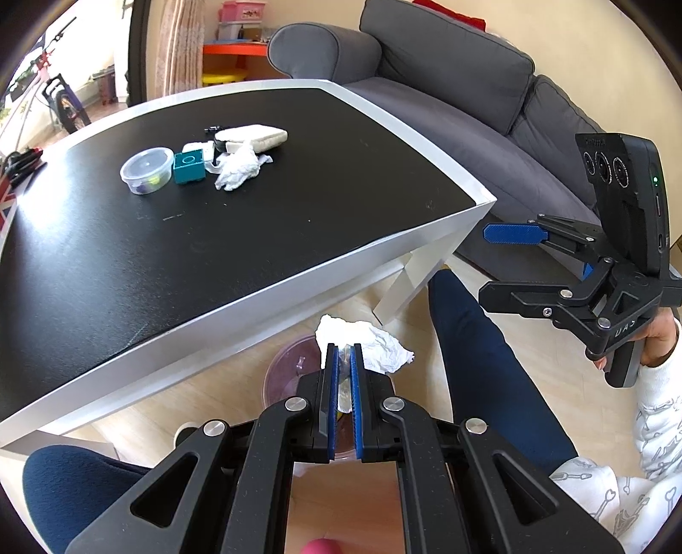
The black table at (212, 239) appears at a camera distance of 7.3 inches.
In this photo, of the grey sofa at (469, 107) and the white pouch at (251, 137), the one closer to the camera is the white pouch.
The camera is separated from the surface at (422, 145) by 15.6 inches.
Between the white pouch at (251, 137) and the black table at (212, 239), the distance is 4.9 inches.
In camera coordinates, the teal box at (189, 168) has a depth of 7.8 inches.
